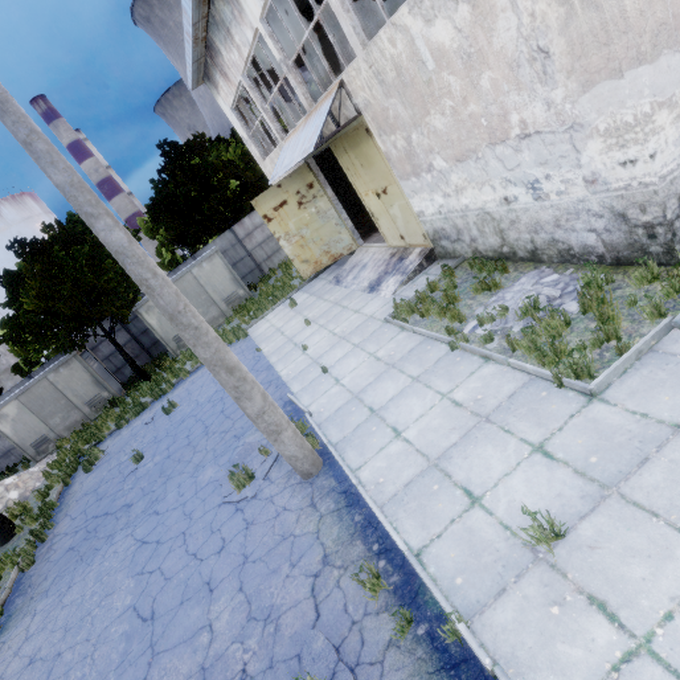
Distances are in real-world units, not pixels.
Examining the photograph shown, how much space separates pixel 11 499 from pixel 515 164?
21.7m

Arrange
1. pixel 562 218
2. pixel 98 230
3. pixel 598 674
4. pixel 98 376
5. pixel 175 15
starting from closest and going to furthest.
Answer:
1. pixel 598 674
2. pixel 98 230
3. pixel 562 218
4. pixel 98 376
5. pixel 175 15

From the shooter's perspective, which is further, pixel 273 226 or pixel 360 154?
pixel 273 226

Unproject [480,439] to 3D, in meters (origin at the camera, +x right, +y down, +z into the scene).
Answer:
(1.94, 1.40, 5.95)

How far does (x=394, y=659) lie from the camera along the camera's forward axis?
419 cm

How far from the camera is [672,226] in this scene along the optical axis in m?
6.32

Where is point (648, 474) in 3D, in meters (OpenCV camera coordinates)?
(3.08, 1.35, 4.36)

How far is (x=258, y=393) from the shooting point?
6.80 m

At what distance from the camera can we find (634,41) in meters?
5.46

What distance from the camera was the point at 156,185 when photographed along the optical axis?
85.1 ft

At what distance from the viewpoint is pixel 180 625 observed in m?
6.19

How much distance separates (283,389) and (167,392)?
8980mm

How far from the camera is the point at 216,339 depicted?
644 centimetres

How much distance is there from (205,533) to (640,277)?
8.49m

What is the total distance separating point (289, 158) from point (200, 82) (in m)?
10.6

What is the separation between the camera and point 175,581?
7115 mm

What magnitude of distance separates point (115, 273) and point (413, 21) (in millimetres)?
17041

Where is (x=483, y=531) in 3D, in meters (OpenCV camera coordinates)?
(1.61, 2.17, 4.81)

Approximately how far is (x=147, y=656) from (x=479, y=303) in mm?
8498

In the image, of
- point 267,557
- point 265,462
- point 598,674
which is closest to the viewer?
point 598,674

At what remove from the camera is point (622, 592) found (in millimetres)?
3678

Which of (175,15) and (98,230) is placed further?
(175,15)

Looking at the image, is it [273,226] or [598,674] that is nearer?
[598,674]
